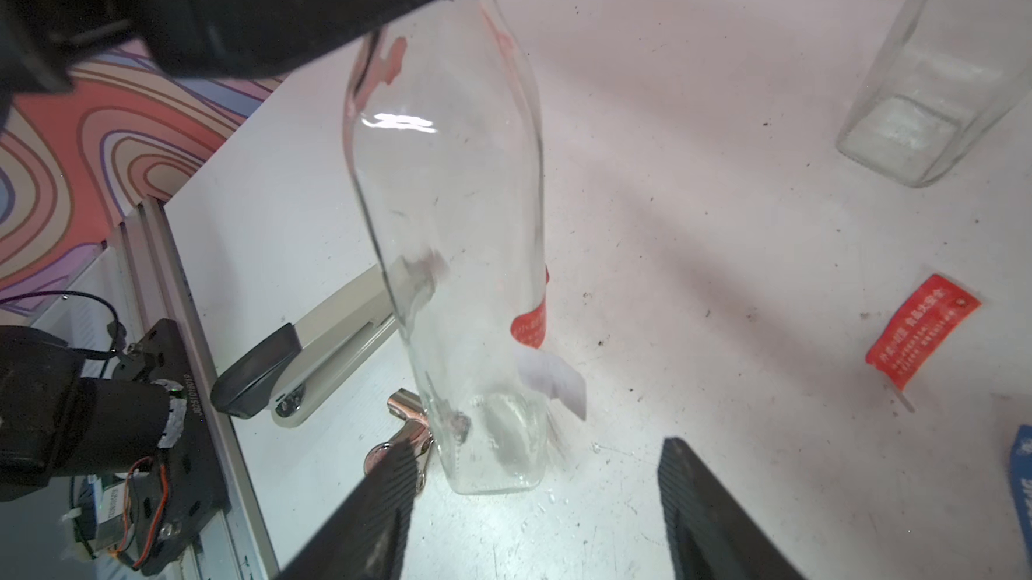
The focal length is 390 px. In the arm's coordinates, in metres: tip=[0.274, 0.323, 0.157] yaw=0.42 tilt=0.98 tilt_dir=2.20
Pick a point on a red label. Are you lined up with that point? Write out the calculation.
Red label: pixel (939, 306)
Going straight down, the gripper lands at: (620, 460)
Offset right in the image ~ 0.167 m
Offset up in the image ~ 0.065 m
Image right, in the arm's axes = (cos(yaw), sin(yaw)) = (cos(0.42), sin(0.42)) = (0.913, 0.408)
Image up, in the arm's axes = (-sin(yaw), cos(yaw)) = (-0.408, 0.913)
Move = offset right * image right + offset up * image up = 0.167 * (0.913, 0.408) + 0.065 * (-0.408, 0.913) = (0.126, 0.127) m
Goal = tip + move = (0.274, 0.323) + (0.126, 0.127) = (0.400, 0.450) m
Length of the move = sqrt(0.126**2 + 0.127**2) = 0.179 m
Lined up (within 0.02 m)? 0.179 >= 0.02, so no
